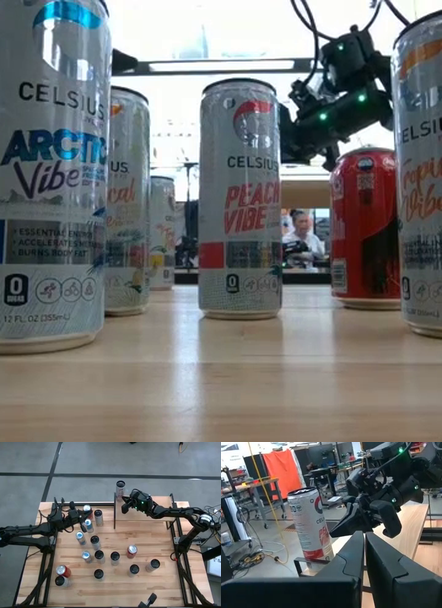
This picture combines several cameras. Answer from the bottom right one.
The left-right offset of the can near <308, 526> with respect to the end effector is 3 inches left.
Counting only the direction the gripper points, the can near <308, 526> is ahead of the jaw tips by 8 inches.
